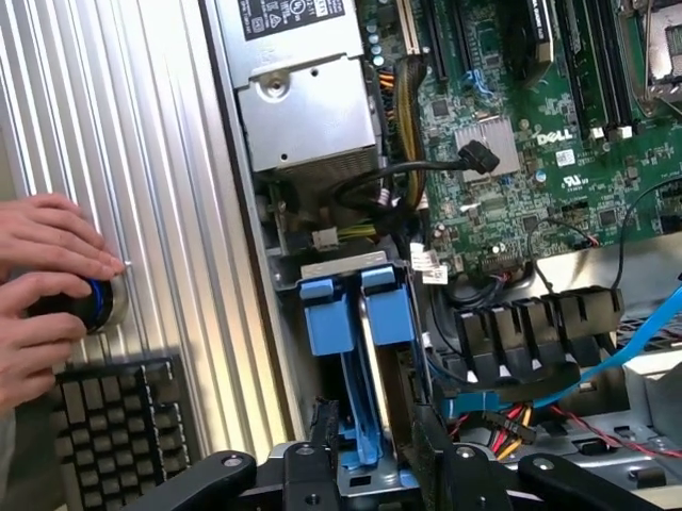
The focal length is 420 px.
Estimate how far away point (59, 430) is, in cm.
37.5
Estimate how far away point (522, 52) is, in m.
0.286
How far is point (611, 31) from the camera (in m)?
0.318
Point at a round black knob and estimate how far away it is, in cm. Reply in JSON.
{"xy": [93, 309], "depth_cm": 37.0}
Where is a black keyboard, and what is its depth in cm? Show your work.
Location: (122, 417)
Edge pixels: (55, 447), (191, 421)
Apparent size = √((191 − 55)² + (447 − 421)²) = 138 px
Physical size ≈ 12.3 cm
Distance = focal length × physical size ÷ apparent size = 420 × 12.3 ÷ 138 = 37.4 cm
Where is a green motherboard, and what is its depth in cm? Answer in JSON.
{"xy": [569, 176], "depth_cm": 33.1}
